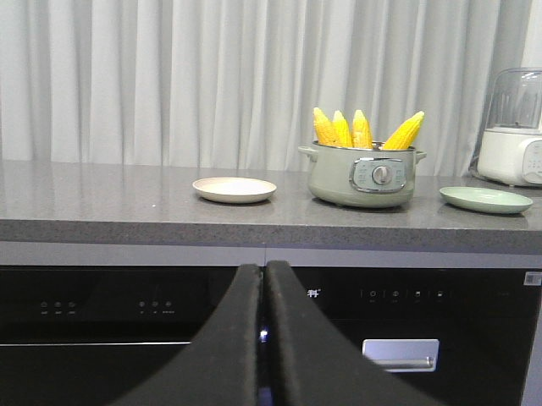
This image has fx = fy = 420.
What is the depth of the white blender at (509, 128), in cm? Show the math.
Real span: about 35.9 cm
Opposite edges: (509, 69), (509, 184)
Span in the image = 184 - 69 = 115 px
Depth = focal length * real span / span in the image = 420 * 35.9 / 115 = 131.1 cm
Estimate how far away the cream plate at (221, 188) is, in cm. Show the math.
Real span: about 17.4 cm
Opposite edges: (194, 187), (272, 192)
Span in the image = sqrt((272 - 194)^2 + (192 - 187)^2) = 78 px
Depth = focal length * real span / span in the image = 420 * 17.4 / 78 = 93.7 cm
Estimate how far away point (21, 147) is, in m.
1.33
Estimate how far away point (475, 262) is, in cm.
84.0
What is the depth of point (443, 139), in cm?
141.3
